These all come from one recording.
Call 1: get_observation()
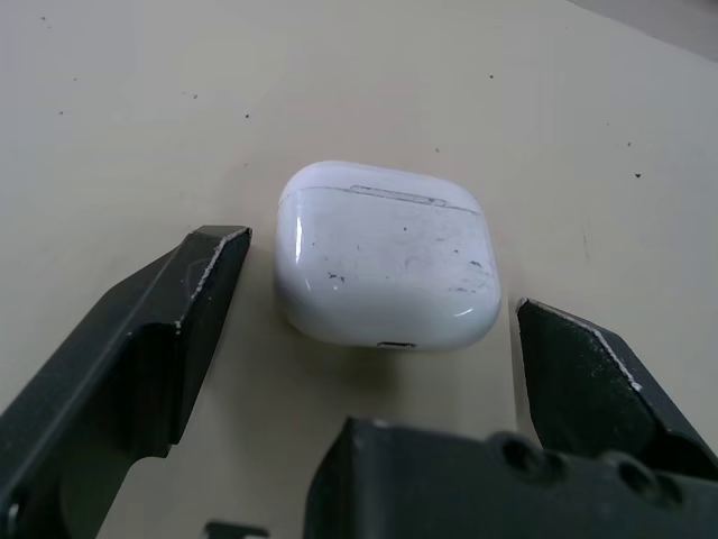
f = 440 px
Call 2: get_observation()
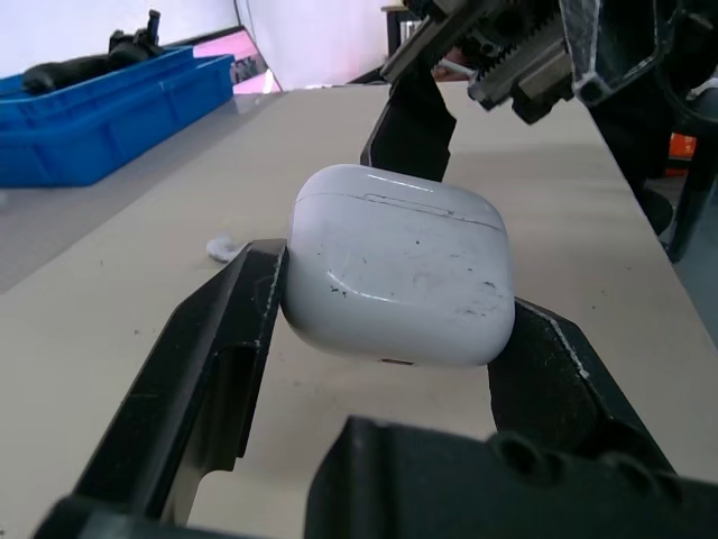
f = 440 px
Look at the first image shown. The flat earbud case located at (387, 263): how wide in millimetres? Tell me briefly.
46 millimetres, roughly.

